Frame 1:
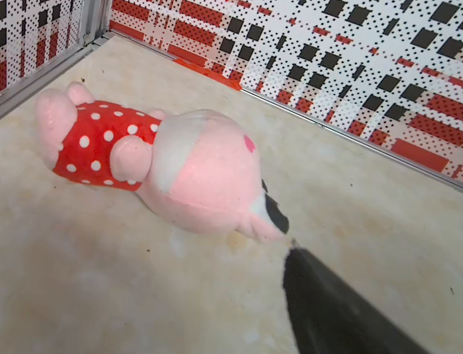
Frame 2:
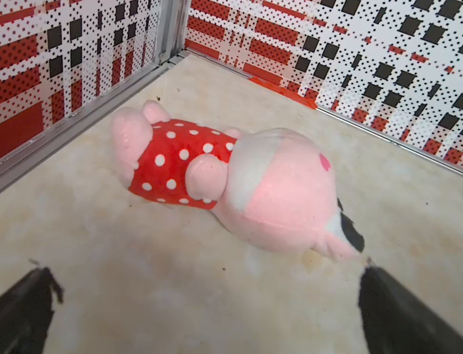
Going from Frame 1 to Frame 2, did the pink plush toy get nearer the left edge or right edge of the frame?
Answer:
Right edge.
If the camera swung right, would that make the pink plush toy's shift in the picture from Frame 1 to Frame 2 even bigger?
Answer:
No.
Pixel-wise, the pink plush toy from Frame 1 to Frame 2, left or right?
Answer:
Right.
